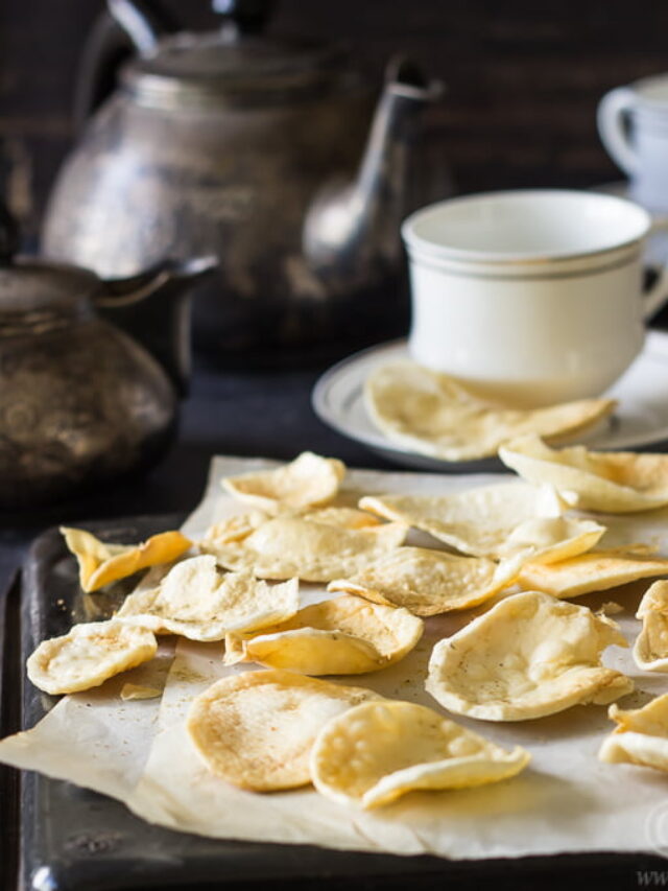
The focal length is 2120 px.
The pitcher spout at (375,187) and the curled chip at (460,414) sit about 11.1 centimeters from each other.
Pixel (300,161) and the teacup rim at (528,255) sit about 12.8 centimeters from each other.
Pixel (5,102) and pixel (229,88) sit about 31.6 centimeters from each other.
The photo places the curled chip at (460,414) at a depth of 69.4 centimeters.
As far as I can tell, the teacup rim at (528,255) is 67.7 centimeters from the camera.
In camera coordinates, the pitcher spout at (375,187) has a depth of 76.2 centimeters.
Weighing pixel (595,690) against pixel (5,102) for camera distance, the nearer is pixel (595,690).
